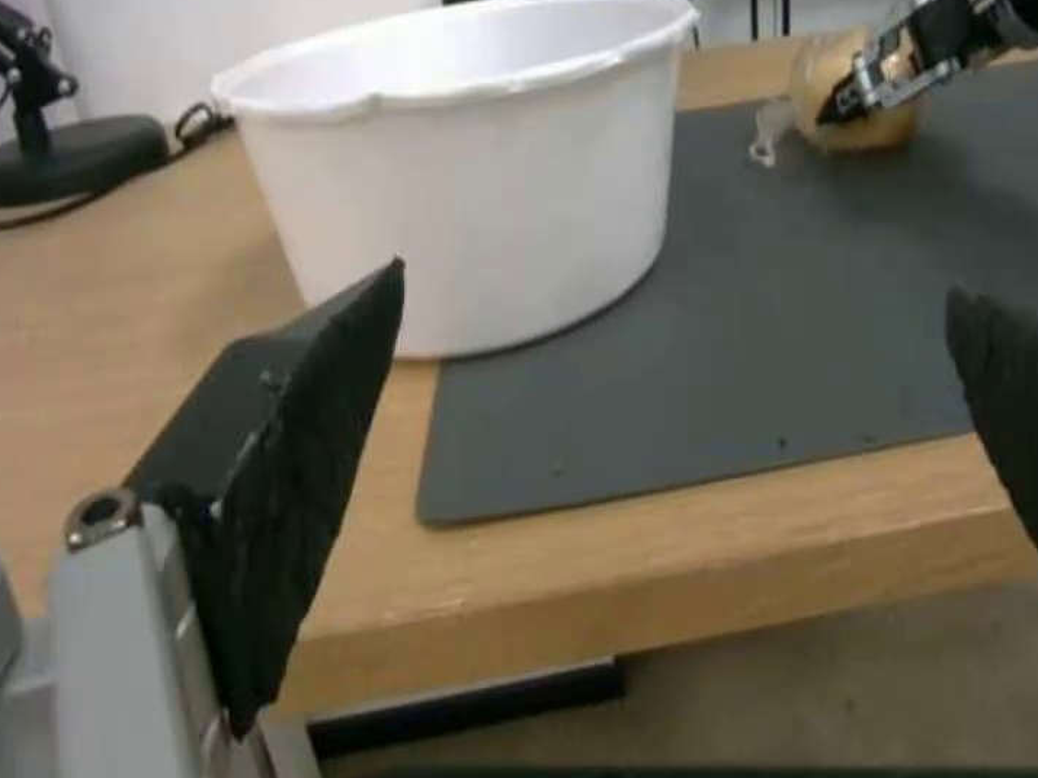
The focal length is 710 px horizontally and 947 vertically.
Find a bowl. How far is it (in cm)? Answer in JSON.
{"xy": [464, 157], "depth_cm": 26.3}
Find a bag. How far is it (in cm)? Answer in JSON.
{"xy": [820, 89], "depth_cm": 45.9}
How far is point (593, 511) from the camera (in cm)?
23.2
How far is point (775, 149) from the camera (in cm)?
48.4
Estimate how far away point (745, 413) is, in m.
0.26
